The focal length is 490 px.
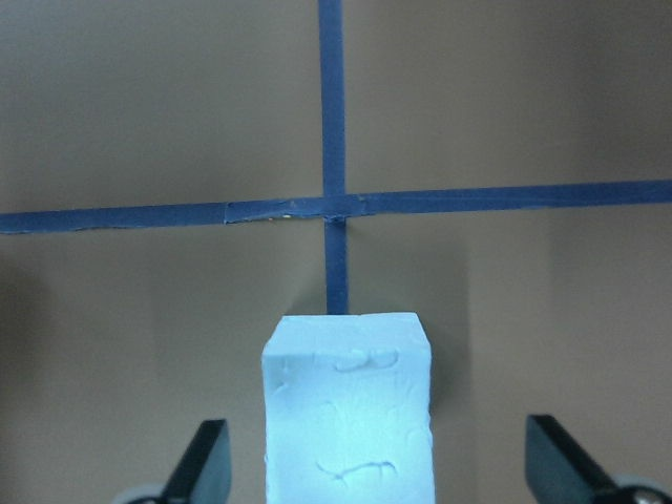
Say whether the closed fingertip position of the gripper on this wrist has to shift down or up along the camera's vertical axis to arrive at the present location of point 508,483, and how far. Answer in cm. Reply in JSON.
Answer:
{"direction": "down", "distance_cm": 5.0}

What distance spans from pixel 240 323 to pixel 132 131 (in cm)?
10.0

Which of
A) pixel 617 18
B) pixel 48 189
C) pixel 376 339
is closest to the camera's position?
pixel 376 339

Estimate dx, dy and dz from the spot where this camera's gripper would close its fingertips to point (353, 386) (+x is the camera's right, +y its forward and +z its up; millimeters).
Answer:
(-7, 5, 12)

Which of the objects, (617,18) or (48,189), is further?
(48,189)

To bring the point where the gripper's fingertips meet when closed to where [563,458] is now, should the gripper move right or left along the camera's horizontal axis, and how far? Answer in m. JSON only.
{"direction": "right", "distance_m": 0.044}

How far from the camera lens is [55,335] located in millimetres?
233

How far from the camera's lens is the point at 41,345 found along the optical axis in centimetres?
23.4

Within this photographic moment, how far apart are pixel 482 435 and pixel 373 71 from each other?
17.1 centimetres

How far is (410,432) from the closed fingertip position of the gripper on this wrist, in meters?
0.015

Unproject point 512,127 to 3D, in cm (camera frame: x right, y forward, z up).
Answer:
(7.5, 21.0, 5.3)

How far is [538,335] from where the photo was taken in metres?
0.219

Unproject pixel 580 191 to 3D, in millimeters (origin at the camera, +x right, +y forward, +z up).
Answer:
(104, 211, 26)

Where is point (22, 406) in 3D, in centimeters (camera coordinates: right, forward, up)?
(-15.5, 23.8, -7.6)

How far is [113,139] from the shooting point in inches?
8.70

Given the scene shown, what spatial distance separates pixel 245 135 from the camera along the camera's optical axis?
217 mm

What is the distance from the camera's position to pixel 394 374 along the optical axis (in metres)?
0.164

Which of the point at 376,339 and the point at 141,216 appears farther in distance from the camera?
the point at 141,216

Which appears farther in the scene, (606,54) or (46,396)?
(46,396)

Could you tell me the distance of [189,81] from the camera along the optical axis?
216mm

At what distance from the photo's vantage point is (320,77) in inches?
8.36

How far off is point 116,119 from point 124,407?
0.445ft

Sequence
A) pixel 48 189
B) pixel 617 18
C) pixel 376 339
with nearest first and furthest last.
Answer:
pixel 376 339 < pixel 617 18 < pixel 48 189

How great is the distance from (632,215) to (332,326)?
0.138 meters

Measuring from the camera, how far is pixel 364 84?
8.33 inches

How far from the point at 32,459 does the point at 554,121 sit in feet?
0.962

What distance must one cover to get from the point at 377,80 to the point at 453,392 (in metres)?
0.144
